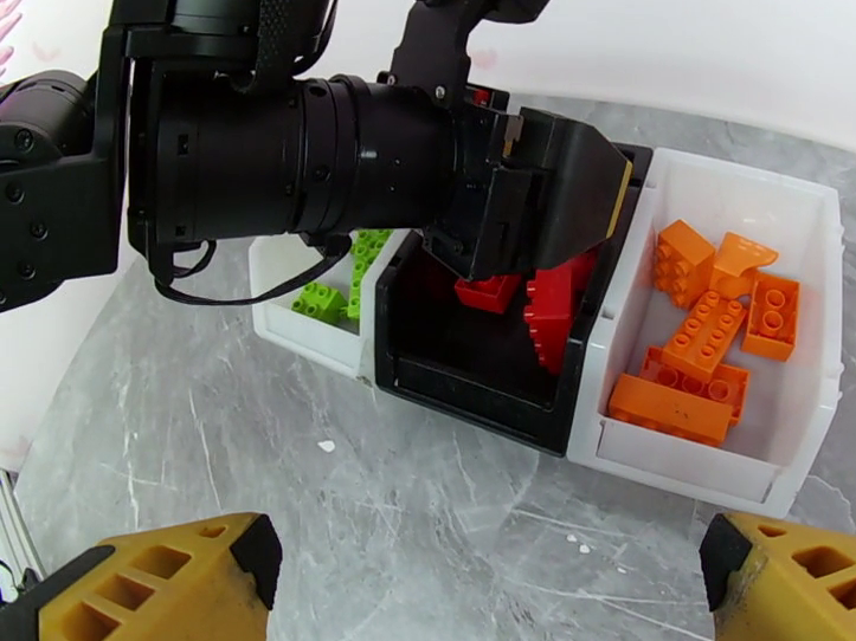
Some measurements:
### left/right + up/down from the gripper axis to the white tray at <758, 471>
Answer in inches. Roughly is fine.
Right by 5 in, then down by 3 in.

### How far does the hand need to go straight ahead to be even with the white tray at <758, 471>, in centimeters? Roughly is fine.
8 cm.

